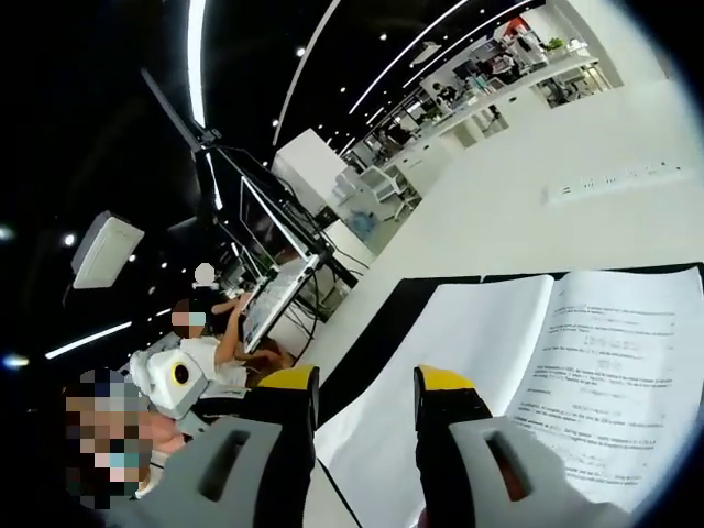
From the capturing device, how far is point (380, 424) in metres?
0.221

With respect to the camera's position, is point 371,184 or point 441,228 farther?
point 371,184

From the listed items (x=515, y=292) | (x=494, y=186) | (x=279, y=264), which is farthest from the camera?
(x=279, y=264)

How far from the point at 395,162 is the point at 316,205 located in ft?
6.646

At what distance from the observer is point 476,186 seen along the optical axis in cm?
50.5

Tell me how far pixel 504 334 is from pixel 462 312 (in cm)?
7.6

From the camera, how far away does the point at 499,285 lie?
0.801 feet

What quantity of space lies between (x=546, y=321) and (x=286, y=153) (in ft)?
15.799

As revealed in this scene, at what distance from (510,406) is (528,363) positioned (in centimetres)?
4.0

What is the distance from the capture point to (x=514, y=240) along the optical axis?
0.283m

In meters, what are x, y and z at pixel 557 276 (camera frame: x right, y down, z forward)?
(0.211, 0.009, 0.186)

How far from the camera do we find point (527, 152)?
1.368 feet

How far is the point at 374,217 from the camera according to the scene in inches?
155.51

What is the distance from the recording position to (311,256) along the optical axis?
1.667 feet

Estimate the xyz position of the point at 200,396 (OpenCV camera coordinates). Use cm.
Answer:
(-18.7, 14.8, 19.1)

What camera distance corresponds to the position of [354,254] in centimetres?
202.4

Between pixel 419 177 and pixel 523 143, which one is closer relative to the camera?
pixel 523 143

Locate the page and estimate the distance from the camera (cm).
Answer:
(473, 331), 22.9 cm
